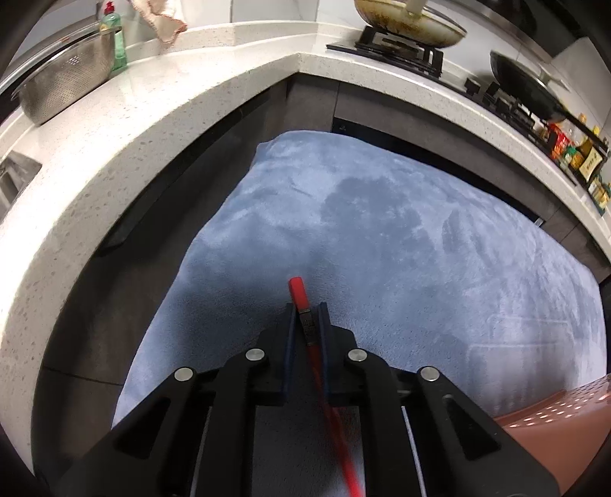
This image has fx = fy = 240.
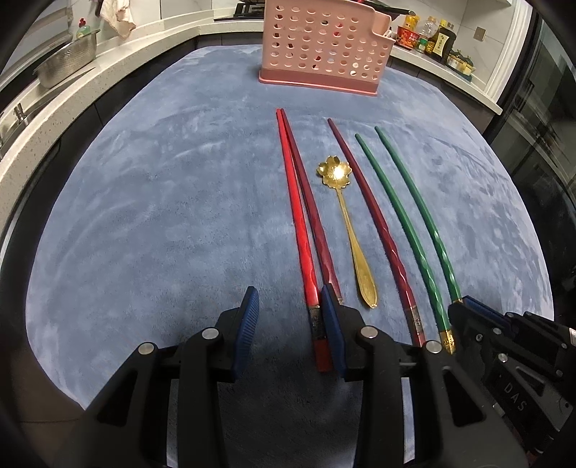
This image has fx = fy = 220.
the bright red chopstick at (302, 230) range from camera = 15 cm
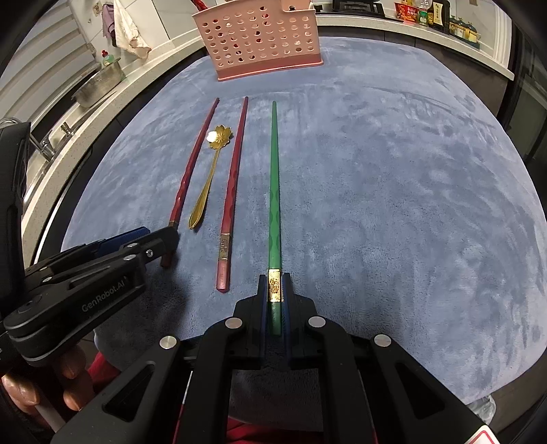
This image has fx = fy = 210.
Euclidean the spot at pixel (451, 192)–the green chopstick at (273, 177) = 15 cm
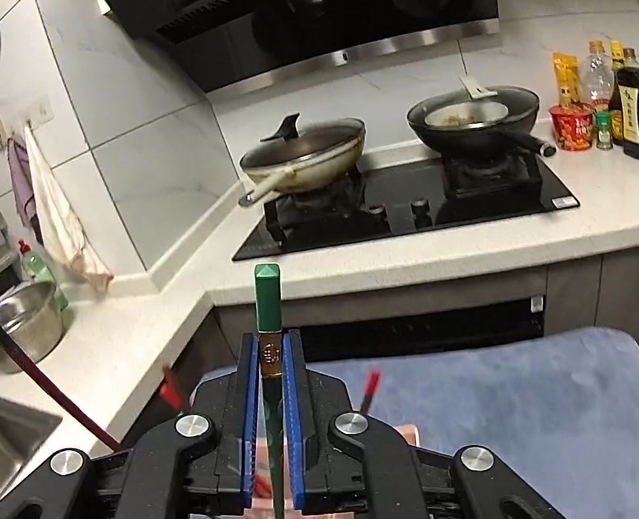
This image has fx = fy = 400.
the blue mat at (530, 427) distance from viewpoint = 41 cm
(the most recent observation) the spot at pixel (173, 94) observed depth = 102 cm
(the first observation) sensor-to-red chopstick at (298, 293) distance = 13 cm
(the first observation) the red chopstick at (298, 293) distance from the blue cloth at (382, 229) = 8 cm
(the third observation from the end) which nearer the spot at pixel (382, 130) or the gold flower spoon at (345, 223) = The gold flower spoon at (345, 223)
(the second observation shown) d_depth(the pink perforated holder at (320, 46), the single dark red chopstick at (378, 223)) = 5 cm
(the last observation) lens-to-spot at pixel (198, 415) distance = 8 cm
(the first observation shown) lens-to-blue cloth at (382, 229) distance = 17 cm
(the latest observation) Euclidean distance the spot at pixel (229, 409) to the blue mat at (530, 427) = 46 cm
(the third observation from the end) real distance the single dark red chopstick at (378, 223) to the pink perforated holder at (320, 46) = 24 cm
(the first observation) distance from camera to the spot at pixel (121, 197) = 12 cm
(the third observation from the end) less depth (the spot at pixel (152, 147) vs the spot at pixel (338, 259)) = The spot at pixel (338, 259)
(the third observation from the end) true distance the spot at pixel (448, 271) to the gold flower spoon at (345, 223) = 10 cm
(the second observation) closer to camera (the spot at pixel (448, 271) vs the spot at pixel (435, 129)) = The spot at pixel (448, 271)
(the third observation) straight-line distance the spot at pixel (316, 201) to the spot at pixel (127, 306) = 18 cm
